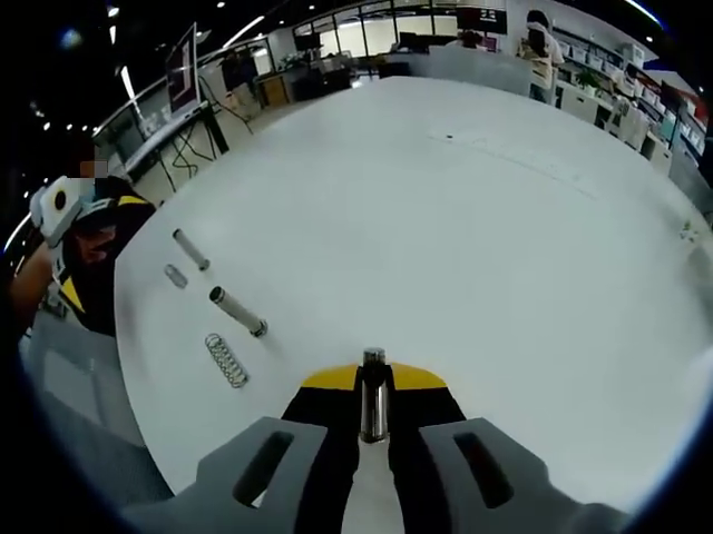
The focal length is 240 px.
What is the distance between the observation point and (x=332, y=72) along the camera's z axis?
350.5 centimetres

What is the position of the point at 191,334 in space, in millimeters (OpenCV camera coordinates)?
(-174, 70, 179)

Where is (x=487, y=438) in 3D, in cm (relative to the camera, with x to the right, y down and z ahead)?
(3.4, 4.9, 4.6)

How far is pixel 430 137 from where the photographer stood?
0.34m

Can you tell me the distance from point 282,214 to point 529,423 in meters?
0.31

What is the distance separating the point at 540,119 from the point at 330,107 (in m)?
0.59

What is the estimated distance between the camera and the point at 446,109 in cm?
44.1

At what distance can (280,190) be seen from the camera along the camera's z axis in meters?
0.30

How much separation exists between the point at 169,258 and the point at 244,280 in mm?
183

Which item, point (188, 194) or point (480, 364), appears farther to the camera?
point (188, 194)

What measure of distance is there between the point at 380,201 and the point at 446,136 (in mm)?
211

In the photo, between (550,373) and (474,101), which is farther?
(474,101)

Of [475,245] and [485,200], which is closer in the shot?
[475,245]

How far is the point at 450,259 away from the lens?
0.620ft

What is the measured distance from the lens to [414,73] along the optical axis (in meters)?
3.07

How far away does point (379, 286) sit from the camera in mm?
184

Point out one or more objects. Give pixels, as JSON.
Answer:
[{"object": "held pin", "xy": [373, 407]}]

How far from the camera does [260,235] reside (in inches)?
9.76
